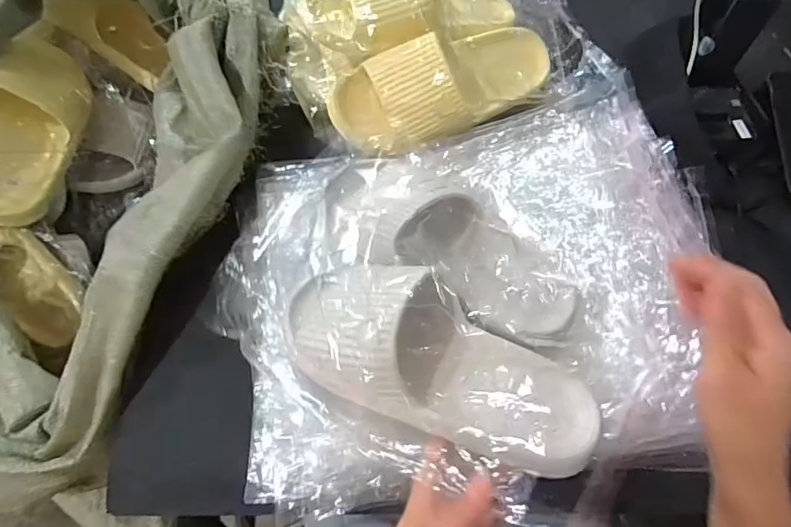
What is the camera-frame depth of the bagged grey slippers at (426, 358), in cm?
36.0
